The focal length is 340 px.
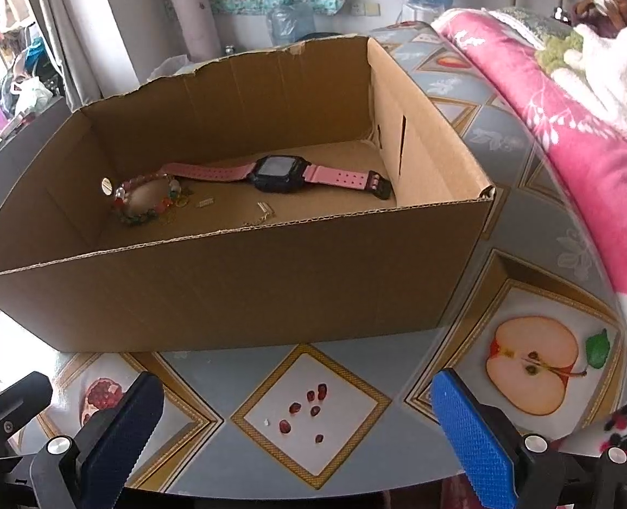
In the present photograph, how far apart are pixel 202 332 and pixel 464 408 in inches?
5.39

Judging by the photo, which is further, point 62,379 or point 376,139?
point 376,139

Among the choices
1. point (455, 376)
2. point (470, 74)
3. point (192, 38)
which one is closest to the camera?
point (455, 376)

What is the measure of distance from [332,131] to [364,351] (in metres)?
0.214

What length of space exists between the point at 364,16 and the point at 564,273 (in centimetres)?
196.4

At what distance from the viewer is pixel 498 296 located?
18.8 cm

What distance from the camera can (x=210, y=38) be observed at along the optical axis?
155.0 cm

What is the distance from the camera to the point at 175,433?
0.160 m

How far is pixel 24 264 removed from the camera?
0.186 metres

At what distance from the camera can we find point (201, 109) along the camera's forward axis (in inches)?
11.00

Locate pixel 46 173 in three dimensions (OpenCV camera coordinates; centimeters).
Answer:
(-22.9, -7.7, 21.4)

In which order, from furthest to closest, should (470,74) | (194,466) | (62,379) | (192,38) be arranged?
(192,38) → (470,74) → (62,379) → (194,466)

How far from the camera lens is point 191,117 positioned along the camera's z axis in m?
0.285

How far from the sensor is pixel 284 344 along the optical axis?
0.188 meters

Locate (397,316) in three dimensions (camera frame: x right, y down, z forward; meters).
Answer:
(0.044, 0.031, 0.166)

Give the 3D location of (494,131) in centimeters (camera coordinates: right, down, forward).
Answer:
(18.4, -12.9, 28.8)

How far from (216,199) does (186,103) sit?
0.100 m

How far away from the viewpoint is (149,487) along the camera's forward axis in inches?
5.49

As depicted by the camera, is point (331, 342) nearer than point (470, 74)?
Yes

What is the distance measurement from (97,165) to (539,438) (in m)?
0.391

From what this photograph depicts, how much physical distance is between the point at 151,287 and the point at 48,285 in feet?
0.198

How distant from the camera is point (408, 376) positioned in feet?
0.555

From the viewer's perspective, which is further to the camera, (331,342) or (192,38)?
(192,38)
